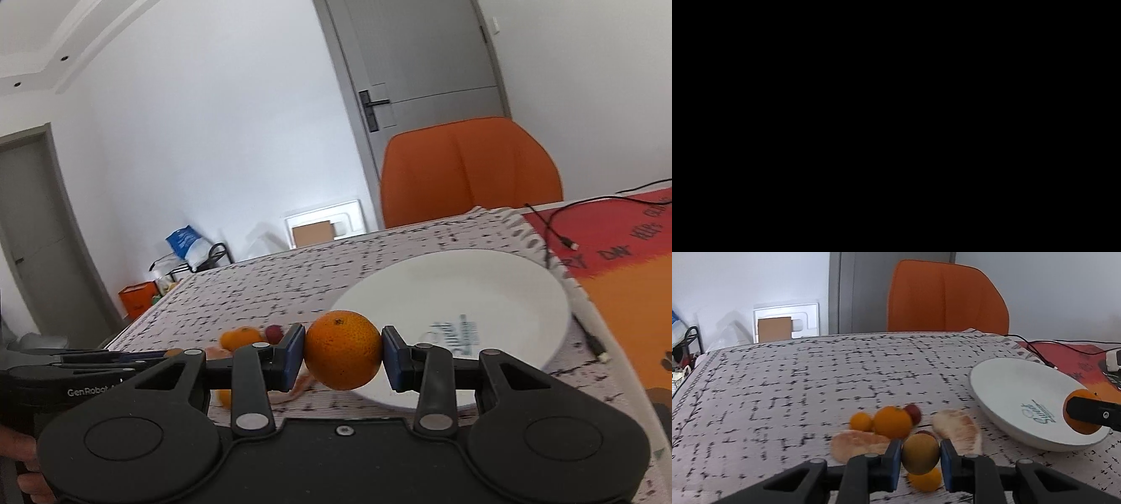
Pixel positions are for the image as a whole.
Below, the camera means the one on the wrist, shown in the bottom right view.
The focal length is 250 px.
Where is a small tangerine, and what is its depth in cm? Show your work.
Position in the image: (862, 421)
Edge pixels: (849, 421), (872, 421)
Size in pixels = 872 − 849 = 23 px
Physical size ≈ 2.4 cm
Distance = focal length × physical size / size in pixels = 250 × 2.4 / 23 = 26.1 cm
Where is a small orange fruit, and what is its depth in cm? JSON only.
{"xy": [925, 480], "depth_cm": 19.7}
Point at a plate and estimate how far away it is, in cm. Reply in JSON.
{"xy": [1008, 390], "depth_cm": 35.5}
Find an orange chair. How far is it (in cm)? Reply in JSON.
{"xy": [947, 295], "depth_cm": 83.6}
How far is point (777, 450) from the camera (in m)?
0.212
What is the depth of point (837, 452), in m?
0.219
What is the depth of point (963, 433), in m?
0.252
